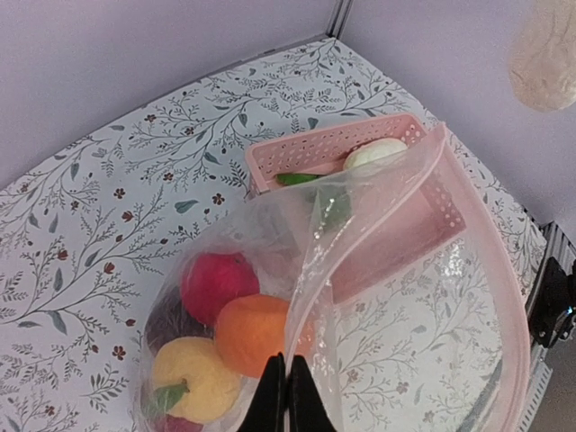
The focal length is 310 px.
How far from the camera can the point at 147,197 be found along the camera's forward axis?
0.391m

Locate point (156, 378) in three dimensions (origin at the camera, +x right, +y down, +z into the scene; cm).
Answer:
(-11.0, 14.2, 22.0)

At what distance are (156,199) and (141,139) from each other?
4.46 inches

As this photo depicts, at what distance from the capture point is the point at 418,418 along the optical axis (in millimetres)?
311

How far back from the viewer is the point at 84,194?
0.373 metres

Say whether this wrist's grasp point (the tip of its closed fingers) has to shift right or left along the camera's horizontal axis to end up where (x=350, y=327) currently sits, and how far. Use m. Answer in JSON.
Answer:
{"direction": "right", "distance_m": 0.081}

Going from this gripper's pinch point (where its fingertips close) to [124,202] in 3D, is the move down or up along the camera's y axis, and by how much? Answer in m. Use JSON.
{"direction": "up", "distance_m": 0.064}

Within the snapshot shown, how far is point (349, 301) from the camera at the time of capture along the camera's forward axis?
1.229ft

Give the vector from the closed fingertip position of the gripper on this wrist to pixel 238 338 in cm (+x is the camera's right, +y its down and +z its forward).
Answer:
(-3.4, 3.9, 11.2)

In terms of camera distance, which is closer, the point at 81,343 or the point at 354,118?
the point at 81,343

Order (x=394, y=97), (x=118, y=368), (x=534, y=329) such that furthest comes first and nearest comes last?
1. (x=394, y=97)
2. (x=534, y=329)
3. (x=118, y=368)

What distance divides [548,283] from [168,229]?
679mm

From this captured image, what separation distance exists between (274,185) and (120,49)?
315mm

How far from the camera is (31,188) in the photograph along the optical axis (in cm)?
35.8

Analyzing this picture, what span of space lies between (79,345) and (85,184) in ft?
0.736

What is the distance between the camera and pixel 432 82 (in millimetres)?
609

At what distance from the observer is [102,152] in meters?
0.410

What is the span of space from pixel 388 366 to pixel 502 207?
412 mm

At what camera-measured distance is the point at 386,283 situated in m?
0.395

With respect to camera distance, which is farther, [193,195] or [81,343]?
[193,195]

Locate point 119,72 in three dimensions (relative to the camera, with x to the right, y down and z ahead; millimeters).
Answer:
(-260, -219, 399)

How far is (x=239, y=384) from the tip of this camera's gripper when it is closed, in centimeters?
15.1

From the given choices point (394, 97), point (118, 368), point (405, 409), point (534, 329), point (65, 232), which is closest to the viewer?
point (118, 368)

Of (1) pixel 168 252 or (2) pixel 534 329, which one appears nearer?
(1) pixel 168 252

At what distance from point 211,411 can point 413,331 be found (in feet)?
0.937

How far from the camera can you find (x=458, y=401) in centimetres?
32.7

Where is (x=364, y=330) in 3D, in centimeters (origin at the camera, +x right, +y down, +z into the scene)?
(10.0, 15.0, 36.1)
